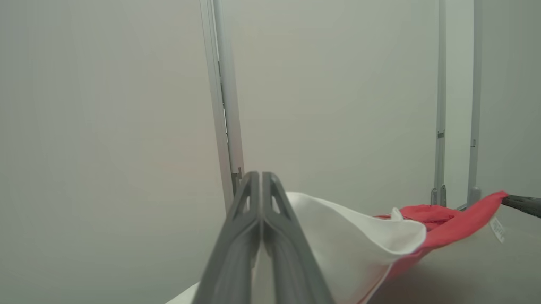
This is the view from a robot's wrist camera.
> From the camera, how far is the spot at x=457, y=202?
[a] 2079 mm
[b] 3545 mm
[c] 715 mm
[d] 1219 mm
d
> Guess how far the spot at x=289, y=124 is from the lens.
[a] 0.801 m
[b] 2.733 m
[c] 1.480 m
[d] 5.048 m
a
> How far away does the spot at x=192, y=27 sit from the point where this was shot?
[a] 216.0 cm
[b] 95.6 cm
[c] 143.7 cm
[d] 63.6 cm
d
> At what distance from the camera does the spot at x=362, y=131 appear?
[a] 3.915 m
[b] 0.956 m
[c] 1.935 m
b
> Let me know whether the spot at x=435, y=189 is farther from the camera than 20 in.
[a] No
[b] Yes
b
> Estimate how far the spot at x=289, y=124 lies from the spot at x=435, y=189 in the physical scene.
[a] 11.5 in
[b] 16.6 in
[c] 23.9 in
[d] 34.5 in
d
